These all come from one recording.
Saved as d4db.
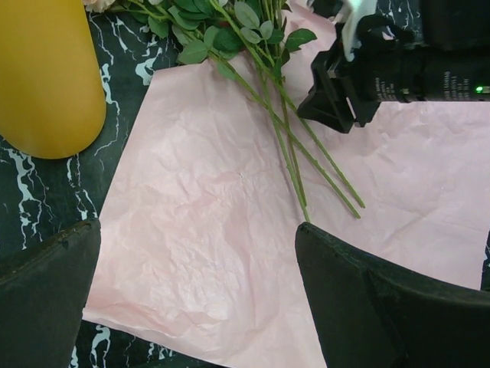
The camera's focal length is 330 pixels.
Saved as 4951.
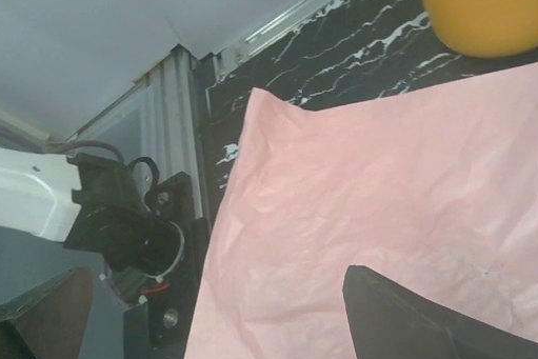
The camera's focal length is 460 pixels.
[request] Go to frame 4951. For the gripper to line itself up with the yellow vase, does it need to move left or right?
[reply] right
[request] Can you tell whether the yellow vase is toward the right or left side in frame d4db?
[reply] left
